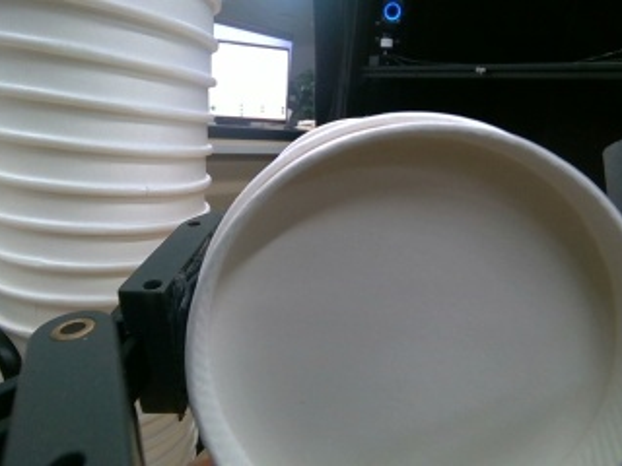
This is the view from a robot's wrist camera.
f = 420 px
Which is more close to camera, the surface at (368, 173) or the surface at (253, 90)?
The closer one is the surface at (368, 173).

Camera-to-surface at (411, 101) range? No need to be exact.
That's 1.4 m.

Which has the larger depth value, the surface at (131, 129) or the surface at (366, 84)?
It would be the surface at (366, 84).

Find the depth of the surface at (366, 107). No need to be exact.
About 1.6 m from the camera.

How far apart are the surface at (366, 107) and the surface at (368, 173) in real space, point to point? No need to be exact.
Somewhere around 1.6 m.

